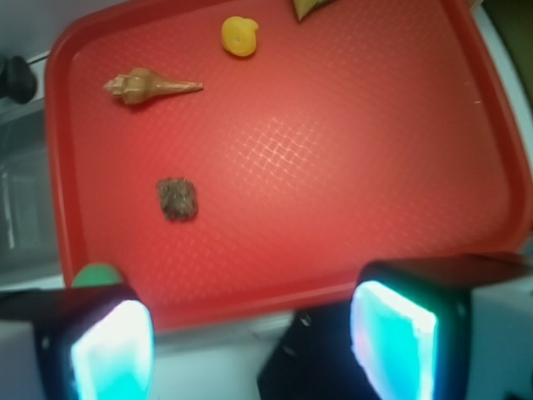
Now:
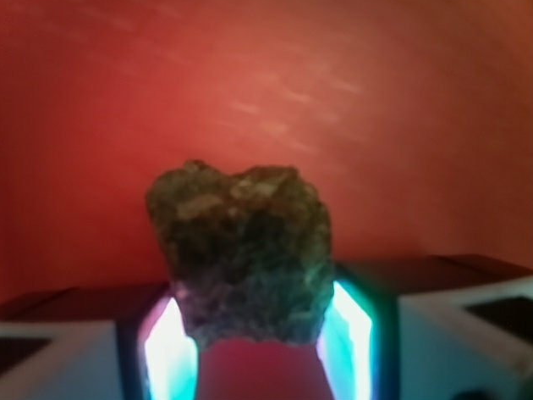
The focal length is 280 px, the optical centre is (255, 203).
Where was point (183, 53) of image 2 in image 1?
[174, 142]
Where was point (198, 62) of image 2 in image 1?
[178, 144]
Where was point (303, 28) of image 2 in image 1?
[208, 134]
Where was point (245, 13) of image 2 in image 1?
[192, 130]
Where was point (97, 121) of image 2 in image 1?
[149, 160]
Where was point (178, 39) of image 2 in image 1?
[173, 137]
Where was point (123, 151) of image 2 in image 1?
[155, 169]
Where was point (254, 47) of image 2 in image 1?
[194, 140]
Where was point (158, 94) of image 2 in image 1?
[166, 153]
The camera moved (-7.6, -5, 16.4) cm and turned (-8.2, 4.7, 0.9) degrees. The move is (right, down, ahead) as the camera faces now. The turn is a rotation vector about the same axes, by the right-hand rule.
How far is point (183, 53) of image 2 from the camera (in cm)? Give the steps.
In image 1: (174, 142)
Lens distortion: small
With the camera's turn undone = (174, 142) rotated by (8.2, -4.7, -0.9) degrees = (143, 97)
Disparity in y = 97 - 53 = 44 px
Pixels from centre = 97 - 203 = -106 px
Depth = (focal length * move down - pixels from centre * move ahead) / disparity = (280 * (-5) - (-106) * 16.4) / 44 = (-1400 - (-1738.4)) / 44 = 338.4 / 44 = 7.7 cm
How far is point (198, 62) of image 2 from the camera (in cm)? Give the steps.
In image 1: (178, 144)
Lens distortion: small
With the camera's turn undone = (178, 144) rotated by (8.2, -4.7, -0.9) degrees = (147, 100)
Disparity in x = 147 - 198 = -51 px
Pixels from centre = 147 - 255 = -108 px
Depth = (focal length * move right - pixels from centre * move ahead) / disparity = (280 * (-7.6) - (-108) * 16.4) / (-51) = (-2128 - (-1771.2)) / (-51) = -356.8 / (-51) = 7.0 cm
